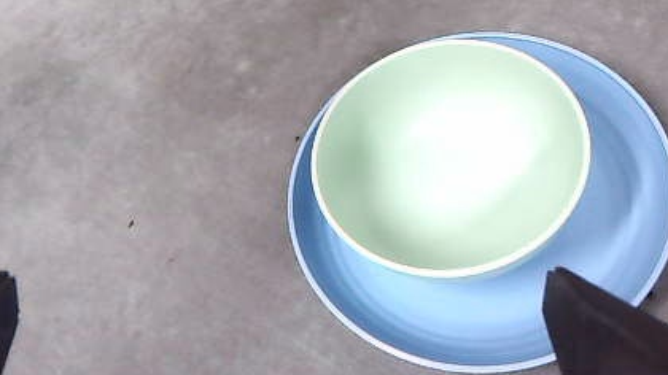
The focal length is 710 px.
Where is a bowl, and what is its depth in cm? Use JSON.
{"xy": [450, 156], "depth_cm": 42.4}
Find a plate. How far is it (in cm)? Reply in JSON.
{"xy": [636, 221], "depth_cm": 36.5}
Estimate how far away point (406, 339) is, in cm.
36.6
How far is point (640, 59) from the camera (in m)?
0.423
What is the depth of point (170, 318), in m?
0.426
